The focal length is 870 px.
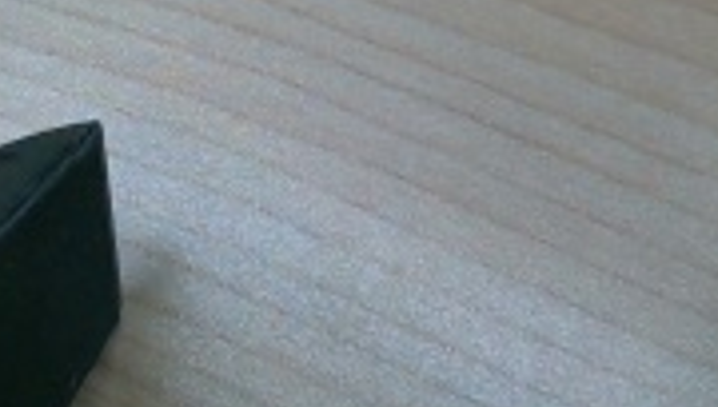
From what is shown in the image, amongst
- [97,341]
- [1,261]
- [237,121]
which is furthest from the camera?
[237,121]

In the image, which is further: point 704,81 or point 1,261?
point 704,81

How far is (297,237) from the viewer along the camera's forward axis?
0.11m

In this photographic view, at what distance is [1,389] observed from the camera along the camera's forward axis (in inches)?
2.77

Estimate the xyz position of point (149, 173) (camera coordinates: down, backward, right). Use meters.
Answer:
(-0.004, -0.112, -0.026)

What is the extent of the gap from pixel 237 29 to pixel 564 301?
2.23 inches

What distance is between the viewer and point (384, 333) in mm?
103

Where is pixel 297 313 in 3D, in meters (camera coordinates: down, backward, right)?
(0.013, -0.104, -0.007)

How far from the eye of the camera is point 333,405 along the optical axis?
3.95 inches

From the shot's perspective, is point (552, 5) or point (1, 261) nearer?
point (1, 261)

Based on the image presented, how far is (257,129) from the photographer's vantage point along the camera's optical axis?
113 mm

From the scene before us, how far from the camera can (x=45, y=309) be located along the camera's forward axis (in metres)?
0.08

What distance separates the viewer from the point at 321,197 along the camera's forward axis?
0.359 feet

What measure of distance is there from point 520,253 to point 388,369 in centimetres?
2.1

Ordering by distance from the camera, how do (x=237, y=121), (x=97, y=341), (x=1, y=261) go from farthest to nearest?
(x=237, y=121) > (x=97, y=341) > (x=1, y=261)

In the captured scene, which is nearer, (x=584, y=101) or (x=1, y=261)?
(x=1, y=261)

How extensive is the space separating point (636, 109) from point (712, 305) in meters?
0.03

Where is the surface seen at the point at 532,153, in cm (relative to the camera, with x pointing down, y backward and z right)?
(-0.6, -10.9, 2.2)

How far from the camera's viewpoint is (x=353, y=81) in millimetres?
115

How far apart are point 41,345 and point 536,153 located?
62 mm

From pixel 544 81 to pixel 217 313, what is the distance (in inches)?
1.99

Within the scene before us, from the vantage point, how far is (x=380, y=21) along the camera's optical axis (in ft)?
0.39

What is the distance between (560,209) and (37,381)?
2.40 inches
